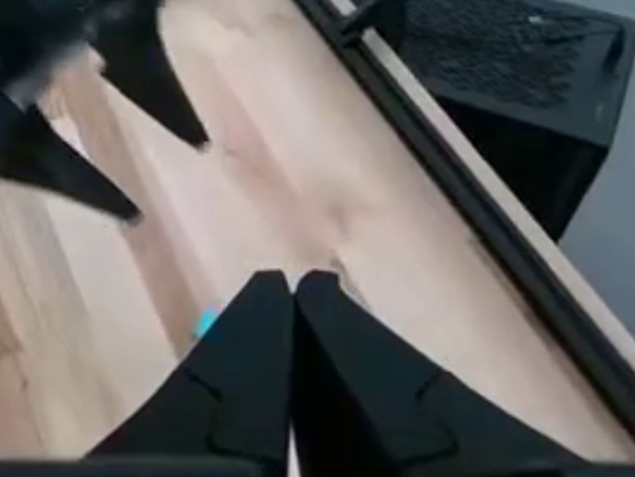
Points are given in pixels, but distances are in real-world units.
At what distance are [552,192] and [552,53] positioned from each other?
0.617ft

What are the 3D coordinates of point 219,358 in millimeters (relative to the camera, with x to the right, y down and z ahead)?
(-10, 12, 78)

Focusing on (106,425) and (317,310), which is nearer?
(317,310)

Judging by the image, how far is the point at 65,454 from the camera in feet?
1.623

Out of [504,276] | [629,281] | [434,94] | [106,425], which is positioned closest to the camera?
[106,425]

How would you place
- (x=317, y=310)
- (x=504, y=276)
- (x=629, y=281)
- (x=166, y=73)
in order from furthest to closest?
1. (x=629, y=281)
2. (x=504, y=276)
3. (x=166, y=73)
4. (x=317, y=310)

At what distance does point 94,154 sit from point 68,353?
0.568ft

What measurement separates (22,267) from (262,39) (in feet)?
0.982

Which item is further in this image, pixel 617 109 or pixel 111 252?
pixel 617 109

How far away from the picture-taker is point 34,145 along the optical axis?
1.118 ft

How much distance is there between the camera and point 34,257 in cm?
55.6

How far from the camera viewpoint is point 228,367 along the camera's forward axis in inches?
2.98

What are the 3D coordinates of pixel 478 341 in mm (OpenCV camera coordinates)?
(103, 67, 543)

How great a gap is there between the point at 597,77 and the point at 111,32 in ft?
2.712

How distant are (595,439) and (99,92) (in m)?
0.454

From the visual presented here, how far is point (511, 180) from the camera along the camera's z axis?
43.00 inches

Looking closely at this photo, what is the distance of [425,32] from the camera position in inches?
42.79

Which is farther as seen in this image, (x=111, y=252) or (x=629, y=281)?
(x=629, y=281)

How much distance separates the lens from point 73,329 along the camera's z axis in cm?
52.8

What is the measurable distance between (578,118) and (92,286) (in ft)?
2.298

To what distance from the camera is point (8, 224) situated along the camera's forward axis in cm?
56.9

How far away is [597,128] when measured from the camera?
39.84 inches

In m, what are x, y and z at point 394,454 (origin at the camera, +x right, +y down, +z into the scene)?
(0.006, 0.017, 0.064)
